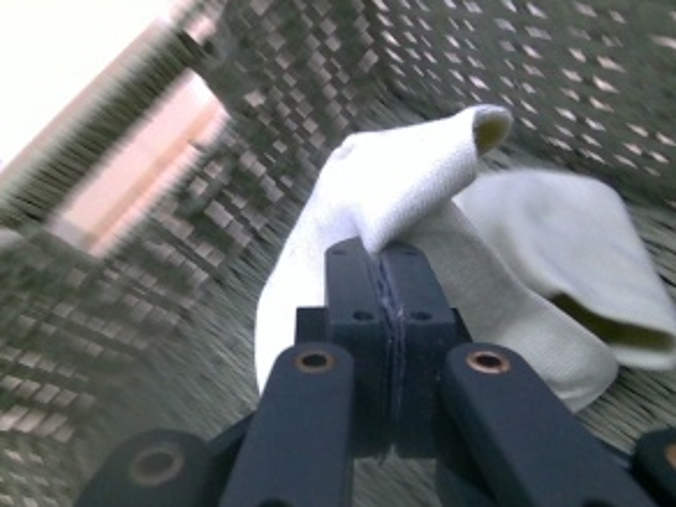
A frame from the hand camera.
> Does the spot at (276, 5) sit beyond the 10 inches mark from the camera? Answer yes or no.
No.
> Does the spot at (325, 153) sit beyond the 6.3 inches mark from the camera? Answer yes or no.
Yes.
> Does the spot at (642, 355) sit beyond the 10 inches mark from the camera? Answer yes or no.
No.
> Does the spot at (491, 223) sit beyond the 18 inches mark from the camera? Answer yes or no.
No.
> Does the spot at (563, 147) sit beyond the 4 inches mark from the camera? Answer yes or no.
Yes.
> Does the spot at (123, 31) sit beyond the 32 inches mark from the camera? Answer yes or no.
No.
